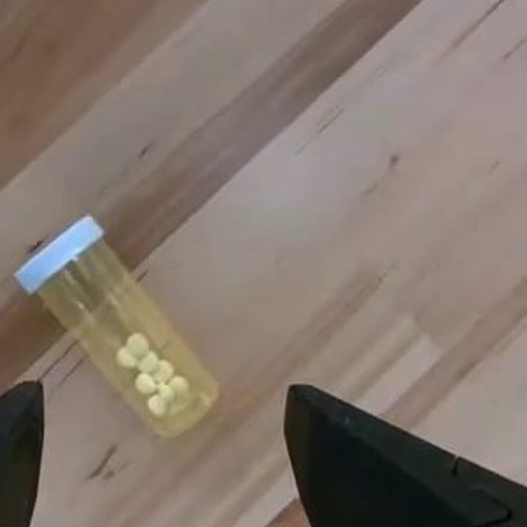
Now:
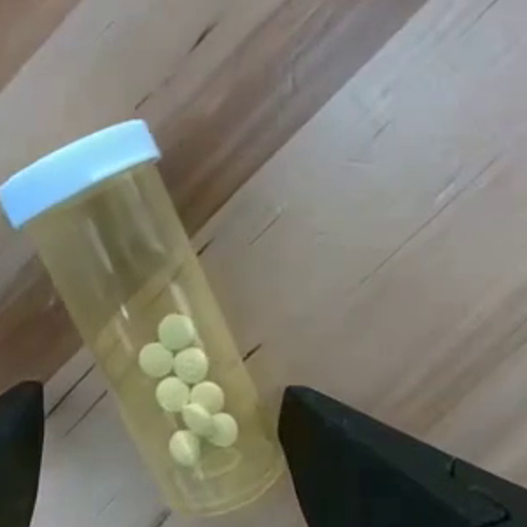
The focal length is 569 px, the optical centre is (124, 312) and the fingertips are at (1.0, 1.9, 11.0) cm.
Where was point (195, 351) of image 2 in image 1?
[151, 354]
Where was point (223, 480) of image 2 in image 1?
[177, 415]
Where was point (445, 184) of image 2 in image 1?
[280, 245]
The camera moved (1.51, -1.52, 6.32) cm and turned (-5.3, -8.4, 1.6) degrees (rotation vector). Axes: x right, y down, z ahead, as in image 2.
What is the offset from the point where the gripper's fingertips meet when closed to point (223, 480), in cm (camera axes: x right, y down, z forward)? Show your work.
Same point in image 1: (177, 415)
Lens distortion: small
With the camera's turn undone = (177, 415) rotated by (5.3, 8.4, -1.6) degrees = (264, 360)
Disparity in y = 360 - 480 = -120 px
Pixels from centre = 360 - 312 = 48 px
Depth = (focal length * move down - pixels from centre * move ahead) / disparity = (569 * (-1.52) - 48 * 6.32) / (-120) = (-864.88 - 303.36) / (-120) = -1168.24 / (-120) = 9.7 cm
Right of the camera = (x - centre x) * depth / focal length = (223 - 124) * 9.7 / 569 = 1.7 cm
Down from the camera = (y - centre y) * depth / focal length = (480 - 312) * 9.7 / 569 = 2.9 cm
Offset = (right, down, depth) - fingertips = (1.7, 2.9, 9.7) - (1.0, 1.9, 11.0) = (0.7, 1.0, -1.3) cm
Would the fingertips close on that exact spot? yes
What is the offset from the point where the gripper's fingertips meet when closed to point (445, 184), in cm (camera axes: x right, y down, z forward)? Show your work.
Same point in image 1: (280, 245)
Lens distortion: small
With the camera's turn undone = (280, 245) rotated by (5.3, 8.4, -1.6) degrees = (375, 180)
Disparity in x = 375 - 445 = -70 px
Pixels from centre = 375 - 124 = 251 px
Depth = (focal length * move right - pixels from centre * move ahead) / disparity = (569 * 1.51 - 251 * 6.32) / (-70) = (859.19 - 1586.32) / (-70) = -727.13 / (-70) = 10.4 cm
Right of the camera = (x - centre x) * depth / focal length = (445 - 124) * 10.4 / 569 = 5.9 cm
Down from the camera = (y - centre y) * depth / focal length = (184 - 312) * 10.4 / 569 = -2.3 cm
Offset = (right, down, depth) - fingertips = (5.9, -2.3, 10.4) - (1.0, 1.9, 11.0) = (4.9, -4.2, -0.6) cm
Would the fingertips close on that exact spot? no
